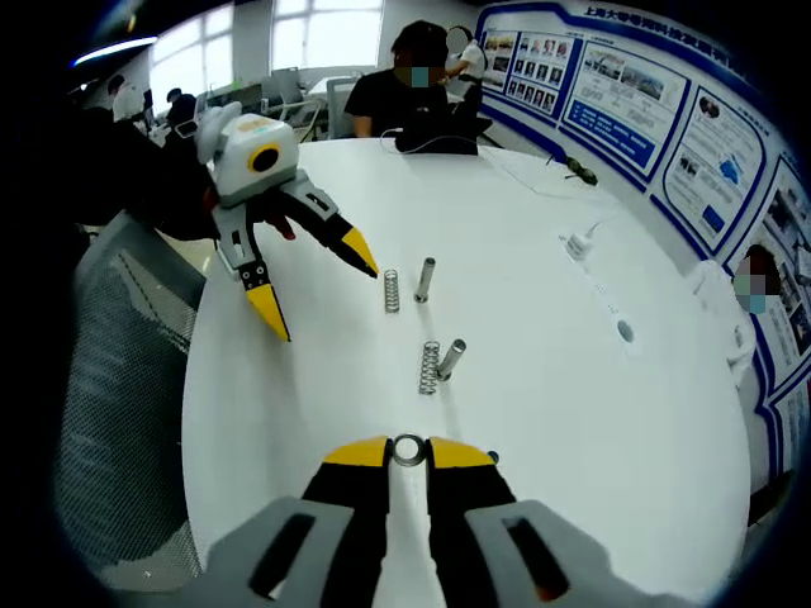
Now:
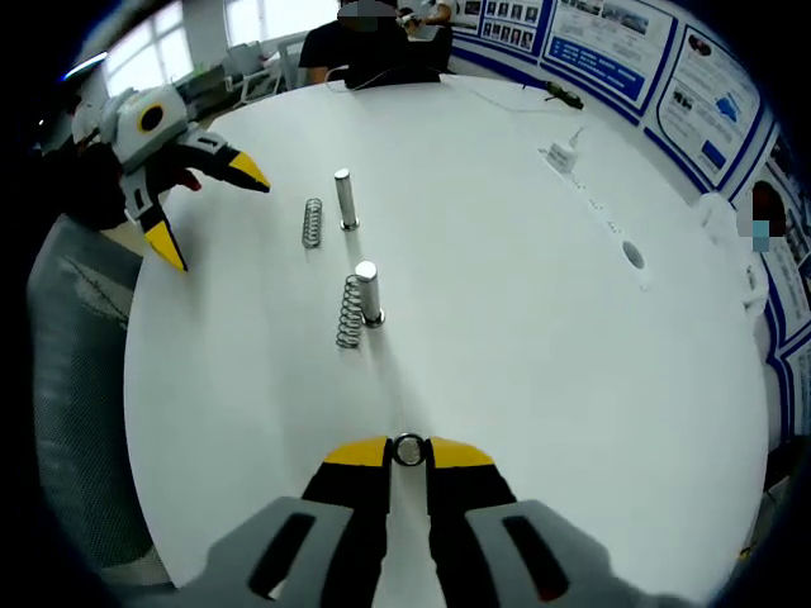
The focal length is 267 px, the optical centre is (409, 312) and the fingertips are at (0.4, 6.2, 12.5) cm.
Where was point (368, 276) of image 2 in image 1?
[461, 350]
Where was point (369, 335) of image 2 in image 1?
[440, 386]
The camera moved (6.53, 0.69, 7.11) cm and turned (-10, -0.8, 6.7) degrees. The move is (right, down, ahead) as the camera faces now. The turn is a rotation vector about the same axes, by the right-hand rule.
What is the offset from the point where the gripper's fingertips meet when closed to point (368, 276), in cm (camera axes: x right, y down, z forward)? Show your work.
In image 1: (461, 350)
Lens distortion: small
Corrected for the turn = (461, 350) rotated by (10, 0.8, -6.7) degrees = (466, 297)
Shift in x = 466 − 368 = 98 px
Pixels from centre = 466 − 409 = 57 px
Depth = (focal length × move right − pixels from centre × move ahead) ÷ shift = (267 × 6.53 − 57 × 7.11) ÷ 98 = (1743.51 − 405.27) ÷ 98 = 1338.24 ÷ 98 = 13.7 cm
Right of the camera = (x − centre x) × depth ÷ focal length = (368 − 409) × 13.7 ÷ 267 = -2.1 cm
Down from the camera = (y − centre y) × depth ÷ focal length = (276 − 312) × 13.7 ÷ 267 = -1.8 cm
Offset = (right, down, depth) − fingertips = (-2.1, -1.8, 13.7) − (0.4, 6.2, 12.5) = (-2.5, -8.0, 1.2) cm
Would the fingertips close on that exact spot? no
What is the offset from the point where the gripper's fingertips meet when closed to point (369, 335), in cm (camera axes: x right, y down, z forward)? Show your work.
In image 1: (440, 386)
Lens distortion: small
Corrected for the turn = (440, 386) rotated by (10, 0.8, -6.7) degrees = (448, 334)
Shift in x = 448 − 369 = 79 px
Pixels from centre = 448 − 409 = 39 px
Depth = (focal length × move right − pixels from centre × move ahead) ÷ shift = (267 × 6.53 − 39 × 7.11) ÷ 79 = (1743.51 − 277.29) ÷ 79 = 1466.22 ÷ 79 = 18.6 cm
Right of the camera = (x − centre x) × depth ÷ focal length = (369 − 409) × 18.6 ÷ 267 = -2.8 cm
Down from the camera = (y − centre y) × depth ÷ focal length = (335 − 312) × 18.6 ÷ 267 = 1.6 cm
Offset = (right, down, depth) − fingertips = (-2.8, 1.6, 18.6) − (0.4, 6.2, 12.5) = (-3.2, -4.6, 6.1) cm
Would the fingertips close on that exact spot? no
